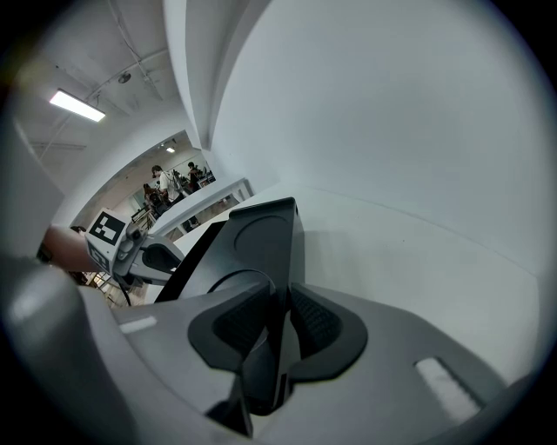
Q: the depth at point (327, 215)? Roughly is fine. Reply in plain English.
A: Close to 274 mm.
Q: Estimate how far from the lens point (391, 233) is. Roughly is fine. Reply in plain English.
A: The camera is 178 mm from point (391, 233).
Q: In three-dimensional space, how far apart are point (351, 121) and point (391, 233)? Roughly is fine. Reply in plain English.
A: Just about 213 mm.
Q: Compute the depth of point (285, 293) in camera coordinates. Roughly is fine. Reply in plain English.
A: Somewhere near 107 mm.
Q: How far does the camera sit from point (399, 257)? Roughly is fine. Reply in plain English.
A: I'd say 143 mm.
Q: How far does the camera sit from point (307, 122)? Roughly is fine. Reply in plain English.
A: Looks like 278 mm.
Q: I'd like the distance from the camera to point (351, 121). Roughly is fine. Reply in plain English.
A: Somewhere near 192 mm.
Q: Estimate how far from the lens point (238, 109) is. Roughly is fine. Reply in plain English.
A: Roughly 512 mm from the viewpoint.
